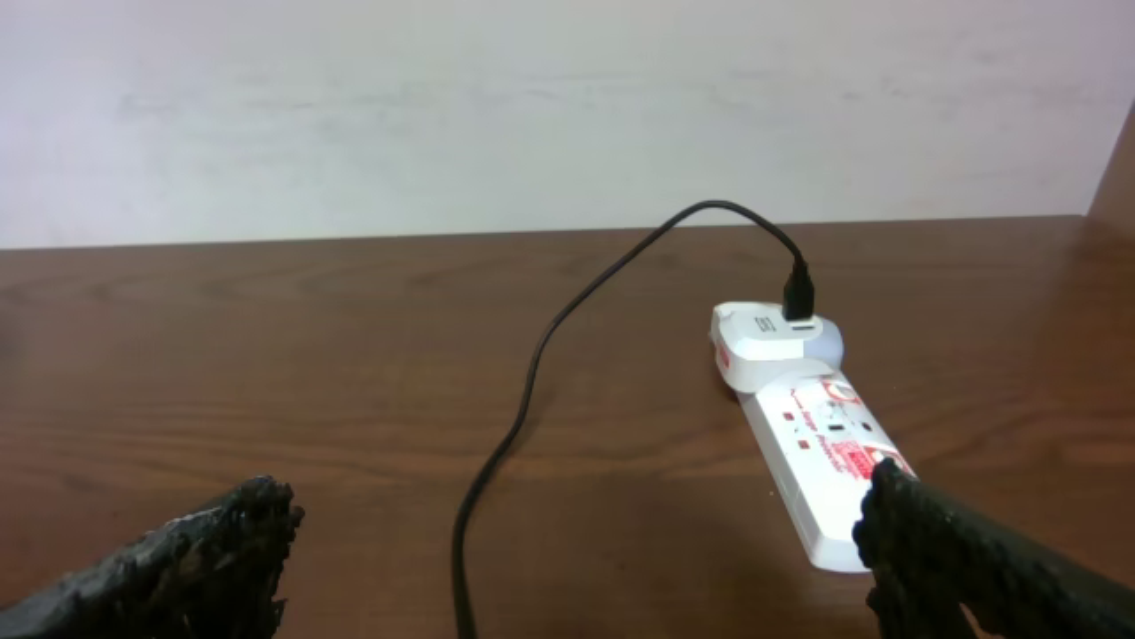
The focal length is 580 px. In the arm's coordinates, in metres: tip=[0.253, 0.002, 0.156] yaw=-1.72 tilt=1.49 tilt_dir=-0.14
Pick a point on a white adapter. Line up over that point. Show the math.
White adapter: at (825, 442)
Going straight down, the gripper lands: below the picture
Error right in the picture ≈ 0.130 m
Error up in the picture ≈ 0.167 m
Picture right, in the arm's axes = (cos(yaw), sin(yaw)) = (cos(-1.72), sin(-1.72)) = (-0.149, -0.989)
Picture up, in the arm's axes = (-sin(yaw), cos(yaw)) = (0.989, -0.149)
Move = error right × picture right + error up × picture up = 0.130 × (-0.149, -0.989) + 0.167 × (0.989, -0.149) = (0.146, -0.153) m
Goal = tip + move = (0.253, 0.002) + (0.146, -0.153) = (0.399, -0.151) m
Length of the move = √(0.146² + (-0.153)²) = 0.211 m
Lined up to begin with (within 0.02 m)? 0.211 ≥ 0.02, so no
